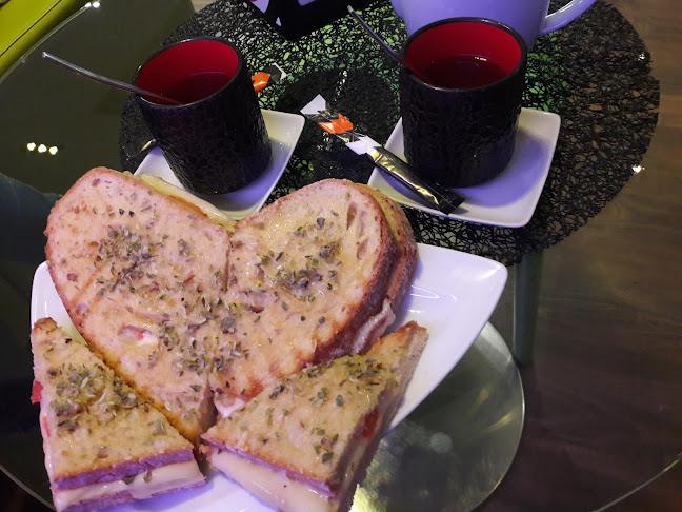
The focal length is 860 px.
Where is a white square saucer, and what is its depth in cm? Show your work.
Position in the image: (498, 191)
Opposite edges: (369, 184), (550, 163)
Size in pixels = √((550 − 369)² + (184 − 163)²) = 182 px
Real size ≈ 10.6 cm
Distance from the camera = focal length × real size / size in pixels = 860 × 10.6 / 182 = 50.1 cm
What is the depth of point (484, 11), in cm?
51.9
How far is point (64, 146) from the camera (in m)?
0.626
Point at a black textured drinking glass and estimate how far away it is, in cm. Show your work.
Position in the image: (461, 100)
Opposite edges: (450, 186), (472, 18)
Size in pixels = √((472 − 450)² + (186 − 18)²) = 169 px
Real size ≈ 9.6 cm
Distance from the camera = focal length × real size / size in pixels = 860 × 9.6 / 169 = 48.9 cm
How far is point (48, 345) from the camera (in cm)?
47.2
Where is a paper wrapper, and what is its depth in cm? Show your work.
Position in the image: (379, 156)
Opposite edges: (305, 105), (457, 207)
Size in pixels = √((457 − 305)² + (207 − 105)²) = 183 px
Real size ≈ 11.0 cm
Distance from the camera = focal length × real size / size in pixels = 860 × 11.0 / 183 = 51.7 cm
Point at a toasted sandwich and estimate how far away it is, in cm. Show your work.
Position in the image: (225, 284)
Opposite edges: (58, 288), (408, 281)
Size in pixels = √((408 − 58)² + (288 − 281)²) = 350 px
Real size ≈ 19.4 cm
Distance from the camera = focal length × real size / size in pixels = 860 × 19.4 / 350 = 47.7 cm
